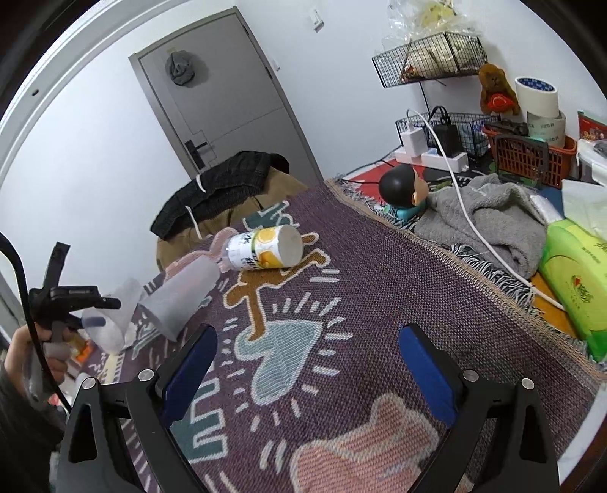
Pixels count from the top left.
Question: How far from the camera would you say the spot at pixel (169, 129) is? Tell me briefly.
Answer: 1225 millimeters, roughly.

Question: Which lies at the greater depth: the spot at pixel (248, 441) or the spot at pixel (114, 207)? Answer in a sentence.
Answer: I think the spot at pixel (114, 207).

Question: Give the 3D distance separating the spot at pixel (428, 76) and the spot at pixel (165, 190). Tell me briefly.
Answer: About 1688 millimeters apart.

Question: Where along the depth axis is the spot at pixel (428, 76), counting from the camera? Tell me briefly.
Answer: 349 millimeters from the camera.

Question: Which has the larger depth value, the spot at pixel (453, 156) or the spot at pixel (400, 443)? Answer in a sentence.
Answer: The spot at pixel (453, 156) is further.

